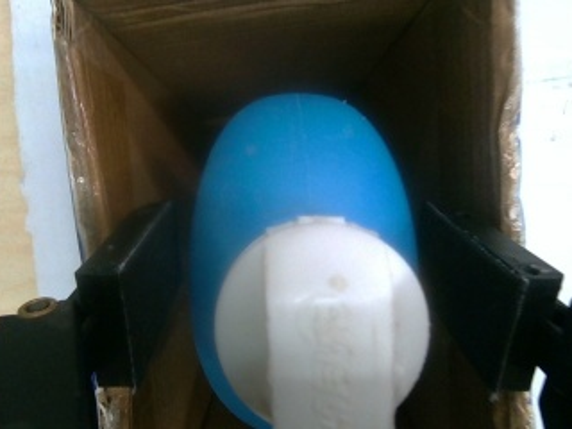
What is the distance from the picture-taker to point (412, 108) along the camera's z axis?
12.7 cm

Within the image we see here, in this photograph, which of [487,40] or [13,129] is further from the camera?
[13,129]

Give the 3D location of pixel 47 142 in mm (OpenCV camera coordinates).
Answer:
(-164, -50, 255)

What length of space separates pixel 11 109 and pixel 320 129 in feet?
0.92

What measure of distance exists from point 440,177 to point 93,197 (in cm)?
8.5

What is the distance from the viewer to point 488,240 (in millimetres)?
75

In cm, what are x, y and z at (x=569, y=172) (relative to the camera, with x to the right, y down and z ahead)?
(17.6, -2.6, 25.3)

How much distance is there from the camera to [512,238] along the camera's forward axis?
0.08m

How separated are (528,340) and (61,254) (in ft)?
0.90

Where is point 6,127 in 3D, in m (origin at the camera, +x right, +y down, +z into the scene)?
(-0.200, -0.062, 0.262)

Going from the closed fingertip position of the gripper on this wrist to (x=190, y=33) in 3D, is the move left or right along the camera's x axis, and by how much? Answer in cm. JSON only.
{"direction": "left", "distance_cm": 2.9}

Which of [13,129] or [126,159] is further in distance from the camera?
[13,129]

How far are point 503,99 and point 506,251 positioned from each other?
0.123 feet

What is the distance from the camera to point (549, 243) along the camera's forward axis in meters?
0.25

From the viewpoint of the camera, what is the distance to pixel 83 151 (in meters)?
0.09

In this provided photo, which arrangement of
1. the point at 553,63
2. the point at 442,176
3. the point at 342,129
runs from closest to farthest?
the point at 342,129, the point at 442,176, the point at 553,63

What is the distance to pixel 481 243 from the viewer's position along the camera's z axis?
7.4cm

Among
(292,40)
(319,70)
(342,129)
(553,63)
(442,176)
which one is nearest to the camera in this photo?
(342,129)

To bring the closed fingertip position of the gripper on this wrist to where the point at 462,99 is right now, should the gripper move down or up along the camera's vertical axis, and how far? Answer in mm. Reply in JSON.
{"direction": "up", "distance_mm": 37}

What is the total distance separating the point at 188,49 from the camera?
4.73 inches

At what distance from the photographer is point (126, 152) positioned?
109mm

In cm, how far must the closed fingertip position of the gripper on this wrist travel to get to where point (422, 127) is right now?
5.3

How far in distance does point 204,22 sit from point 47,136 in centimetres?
20.5

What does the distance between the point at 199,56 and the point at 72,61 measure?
49mm

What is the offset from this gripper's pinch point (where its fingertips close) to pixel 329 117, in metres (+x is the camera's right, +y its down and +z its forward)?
(0.007, -0.027, -0.034)

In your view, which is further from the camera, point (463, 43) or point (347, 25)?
point (347, 25)

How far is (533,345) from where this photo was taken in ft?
0.23
